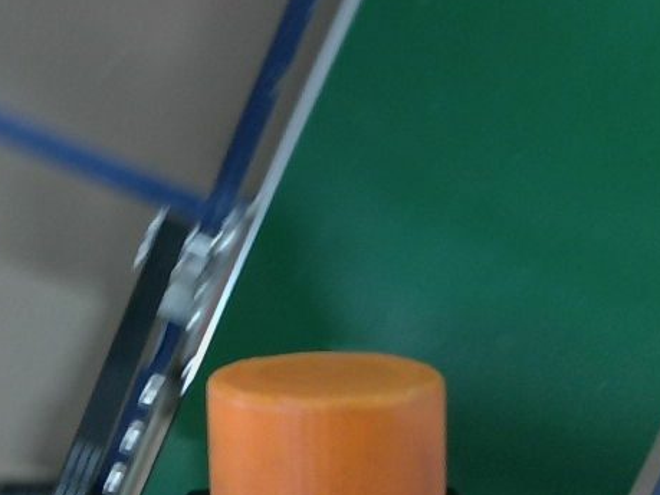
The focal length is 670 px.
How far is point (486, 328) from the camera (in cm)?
20.5
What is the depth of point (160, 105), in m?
0.25
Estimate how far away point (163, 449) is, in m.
0.20
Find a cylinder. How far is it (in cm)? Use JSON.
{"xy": [328, 439], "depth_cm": 10.6}
